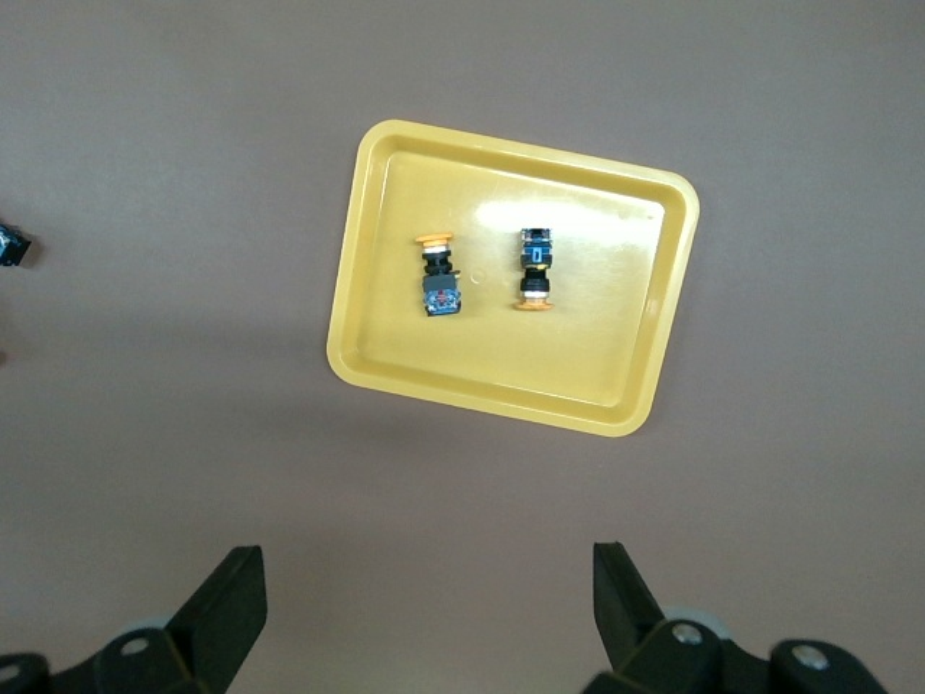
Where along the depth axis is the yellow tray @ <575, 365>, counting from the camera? About 23.0 inches.
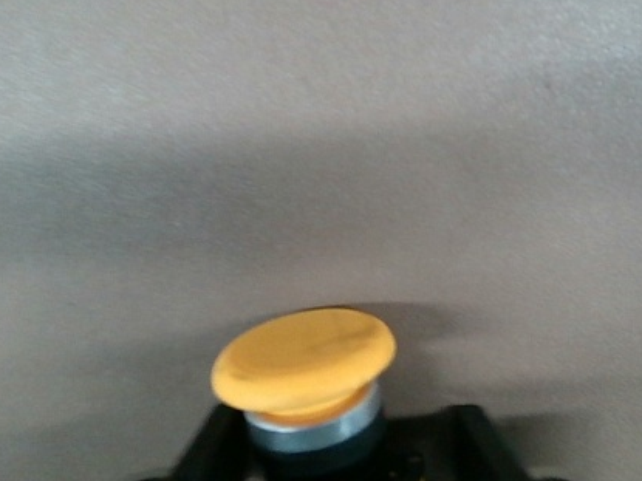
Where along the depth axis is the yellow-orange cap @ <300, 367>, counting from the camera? About 4.8 inches.
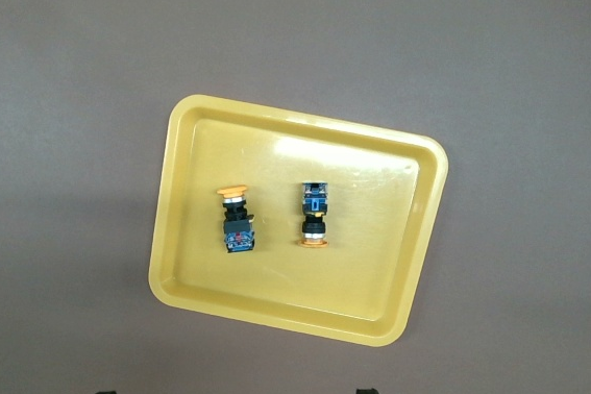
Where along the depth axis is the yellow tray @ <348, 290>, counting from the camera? About 20.8 inches.
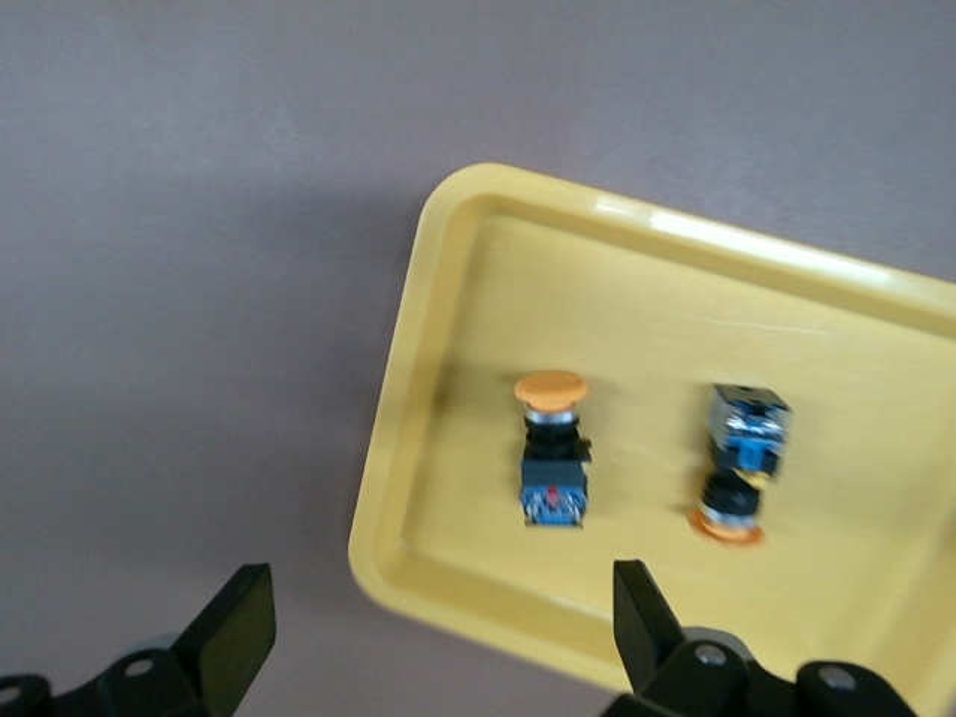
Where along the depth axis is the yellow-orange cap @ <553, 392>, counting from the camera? About 11.6 inches.
